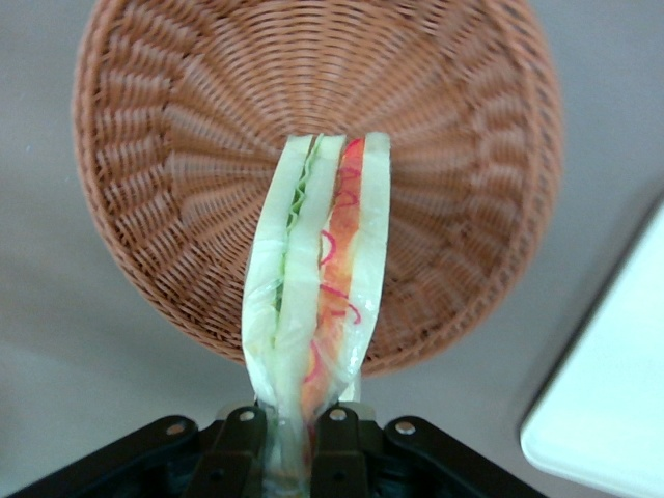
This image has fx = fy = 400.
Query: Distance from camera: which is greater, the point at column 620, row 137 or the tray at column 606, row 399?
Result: the tray at column 606, row 399
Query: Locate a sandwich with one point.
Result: column 317, row 281
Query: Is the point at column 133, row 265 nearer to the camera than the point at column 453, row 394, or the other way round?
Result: the point at column 133, row 265
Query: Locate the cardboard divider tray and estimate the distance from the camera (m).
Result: no cardboard divider tray in view
